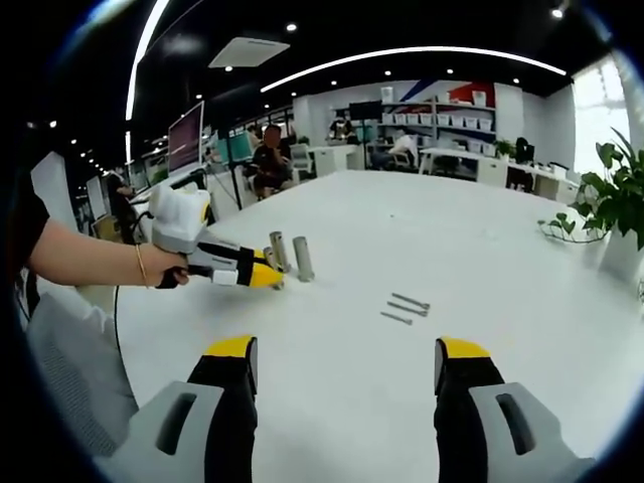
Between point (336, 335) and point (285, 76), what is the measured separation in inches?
217.22

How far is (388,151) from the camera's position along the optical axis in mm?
4195

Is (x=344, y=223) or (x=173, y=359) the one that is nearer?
(x=173, y=359)

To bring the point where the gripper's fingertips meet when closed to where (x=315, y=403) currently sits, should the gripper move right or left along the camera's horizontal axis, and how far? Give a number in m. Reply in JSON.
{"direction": "left", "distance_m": 0.021}

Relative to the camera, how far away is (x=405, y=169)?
159.56 inches

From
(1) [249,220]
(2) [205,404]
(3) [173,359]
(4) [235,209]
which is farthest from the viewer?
(4) [235,209]

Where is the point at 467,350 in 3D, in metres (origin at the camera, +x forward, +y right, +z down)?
(0.108, 0.086, 0.068)

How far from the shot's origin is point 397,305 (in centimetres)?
24.6

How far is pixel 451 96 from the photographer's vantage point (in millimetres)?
3656

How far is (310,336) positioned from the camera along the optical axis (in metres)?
0.217

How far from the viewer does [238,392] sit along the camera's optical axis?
0.082 meters

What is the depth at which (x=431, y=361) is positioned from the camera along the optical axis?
17.2 cm

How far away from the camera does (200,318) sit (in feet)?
0.790

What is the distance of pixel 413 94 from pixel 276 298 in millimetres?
5952

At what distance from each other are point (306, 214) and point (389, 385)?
0.462 meters

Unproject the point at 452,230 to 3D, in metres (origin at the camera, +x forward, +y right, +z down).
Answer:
(0.407, 0.248, -0.032)

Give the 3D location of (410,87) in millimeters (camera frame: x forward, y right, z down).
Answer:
(4163, 1931, -4121)

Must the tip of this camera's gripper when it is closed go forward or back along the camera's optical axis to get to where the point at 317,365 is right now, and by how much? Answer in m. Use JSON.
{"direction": "forward", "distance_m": 0.058}

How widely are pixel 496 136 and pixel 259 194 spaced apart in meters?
4.997

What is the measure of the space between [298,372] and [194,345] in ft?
0.456

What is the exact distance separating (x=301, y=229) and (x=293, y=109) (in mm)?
6316

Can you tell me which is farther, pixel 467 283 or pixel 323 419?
pixel 467 283

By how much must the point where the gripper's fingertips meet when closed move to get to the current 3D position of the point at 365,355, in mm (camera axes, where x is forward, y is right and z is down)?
(64, 26, 47)

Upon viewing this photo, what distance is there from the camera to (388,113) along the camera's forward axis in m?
4.650

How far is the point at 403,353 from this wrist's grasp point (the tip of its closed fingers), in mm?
98

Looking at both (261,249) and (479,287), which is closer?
(479,287)

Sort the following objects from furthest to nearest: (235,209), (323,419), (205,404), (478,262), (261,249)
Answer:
(235,209)
(261,249)
(478,262)
(323,419)
(205,404)
